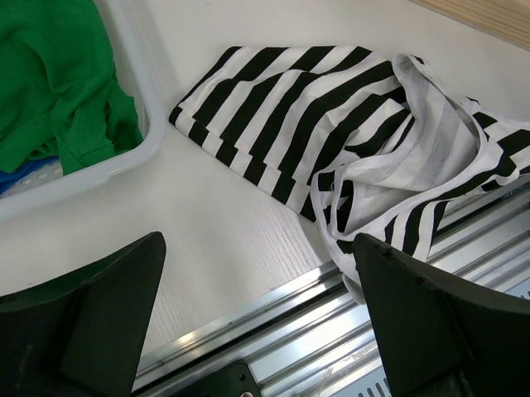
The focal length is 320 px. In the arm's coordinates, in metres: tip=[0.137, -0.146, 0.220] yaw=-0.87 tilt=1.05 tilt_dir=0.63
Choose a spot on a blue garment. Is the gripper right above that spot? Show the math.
Blue garment: at (8, 179)
Spot straight below the gripper: (241, 253)
Offset right in the image ~ -0.237 m
Offset up in the image ~ 0.068 m
Image right, in the arm's axes = (cos(yaw), sin(yaw)) = (cos(-0.87), sin(-0.87)) = (0.645, -0.764)
Image up, in the arm's axes = (-sin(yaw), cos(yaw)) = (0.764, 0.645)
Move = offset right * image right + offset up * image up = -0.237 * (0.645, -0.764) + 0.068 * (0.764, 0.645) = (-0.101, 0.225) m
Goal = tip + move = (0.137, -0.146) + (-0.101, 0.225) = (0.036, 0.079) m
Length of the move = sqrt((-0.101)**2 + 0.225**2) = 0.247 m
Lined up (within 0.02 m)? 0.247 >= 0.02, so no
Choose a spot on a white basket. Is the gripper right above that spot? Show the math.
White basket: at (45, 186)
Spot straight below the gripper: (241, 253)
Offset right in the image ~ -0.157 m
Offset up in the image ~ 0.046 m
Image right, in the arm's axes = (cos(yaw), sin(yaw)) = (cos(-0.87), sin(-0.87)) = (0.645, -0.764)
Image up, in the arm's axes = (-sin(yaw), cos(yaw)) = (0.764, 0.645)
Move = offset right * image right + offset up * image up = -0.157 * (0.645, -0.764) + 0.046 * (0.764, 0.645) = (-0.066, 0.150) m
Goal = tip + move = (0.137, -0.146) + (-0.066, 0.150) = (0.071, 0.004) m
Length of the move = sqrt((-0.066)**2 + 0.150**2) = 0.164 m
Lined up (within 0.02 m)? 0.164 >= 0.02, so no
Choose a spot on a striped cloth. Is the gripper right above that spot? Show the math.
Striped cloth: at (350, 134)
Spot straight below the gripper: (241, 253)
Offset right in the image ~ 0.111 m
Offset up in the image ~ 0.125 m
Image right, in the arm's axes = (cos(yaw), sin(yaw)) = (cos(-0.87), sin(-0.87)) = (0.645, -0.764)
Image up, in the arm's axes = (-sin(yaw), cos(yaw)) = (0.764, 0.645)
Move = offset right * image right + offset up * image up = 0.111 * (0.645, -0.764) + 0.125 * (0.764, 0.645) = (0.167, -0.004) m
Goal = tip + move = (0.137, -0.146) + (0.167, -0.004) = (0.304, -0.150) m
Length of the move = sqrt(0.167**2 + (-0.004)**2) = 0.167 m
Lined up (within 0.02 m)? 0.167 >= 0.02, so no
